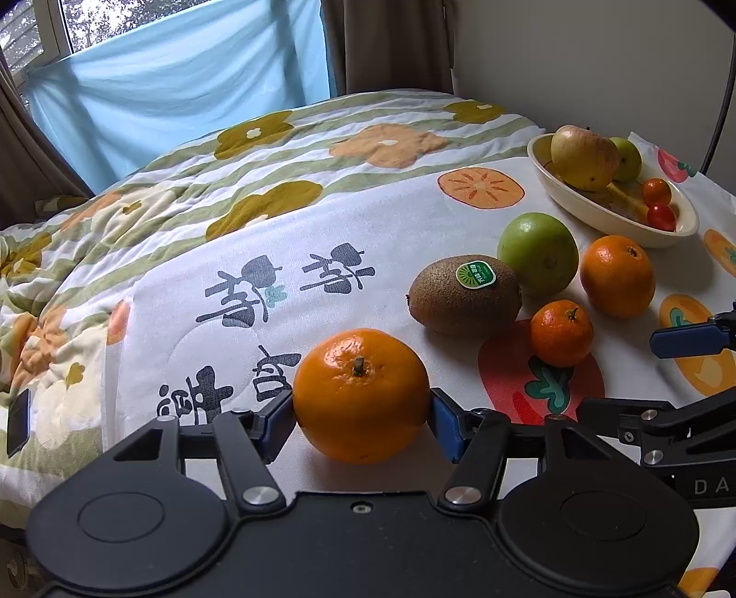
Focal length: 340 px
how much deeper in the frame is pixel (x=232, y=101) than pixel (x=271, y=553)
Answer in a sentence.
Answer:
Measured from the camera, pixel (x=232, y=101) sits behind pixel (x=271, y=553) by 113.2 cm.
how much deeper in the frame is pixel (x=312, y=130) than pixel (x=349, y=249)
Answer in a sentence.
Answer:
Measured from the camera, pixel (x=312, y=130) sits behind pixel (x=349, y=249) by 64.6 cm.
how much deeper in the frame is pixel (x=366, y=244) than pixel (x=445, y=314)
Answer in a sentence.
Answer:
Measured from the camera, pixel (x=366, y=244) sits behind pixel (x=445, y=314) by 8.1 cm.
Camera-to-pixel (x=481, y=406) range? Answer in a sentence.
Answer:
In camera coordinates, pixel (x=481, y=406) has a depth of 16.8 cm.
